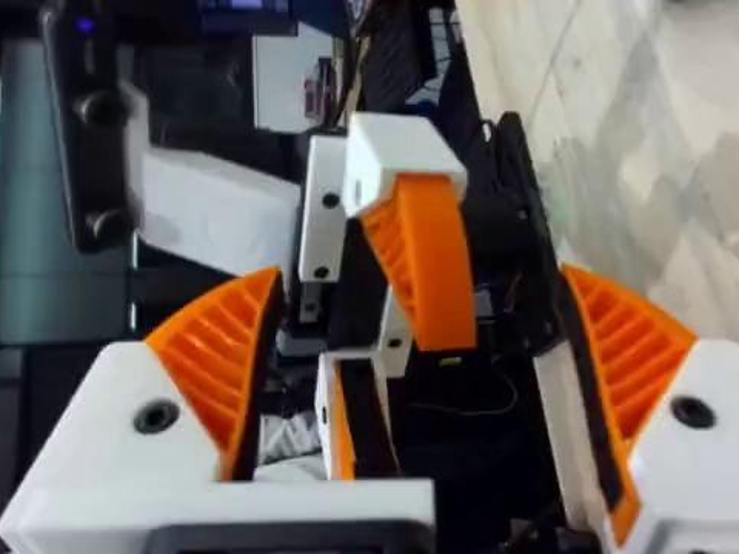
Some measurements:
Query: depth from camera for the spot at (197,91)
(Unit: centimeters)
Result: 329.0 cm
Query: What's the distance to the spot at (533,320) from the camera position? (Unit: centimeters)
Result: 43.9 cm
Query: need distance the spot at (262,208) to the spot at (196,243)
(Unit: centimeters)
Result: 4.5 cm
